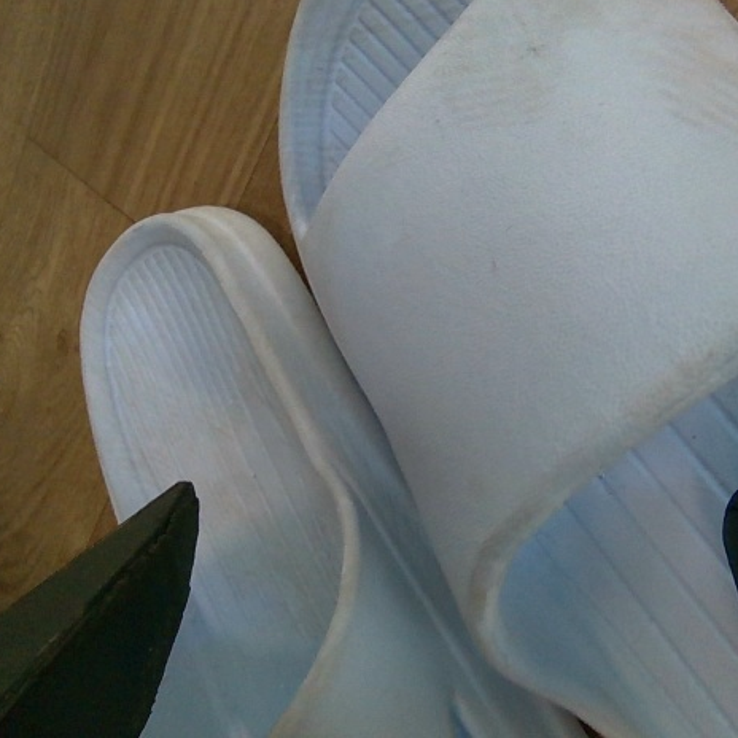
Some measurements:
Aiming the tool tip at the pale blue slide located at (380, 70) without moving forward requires 1 cm left and 6 cm up.
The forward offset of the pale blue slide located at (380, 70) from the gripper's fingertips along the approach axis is 8 cm.
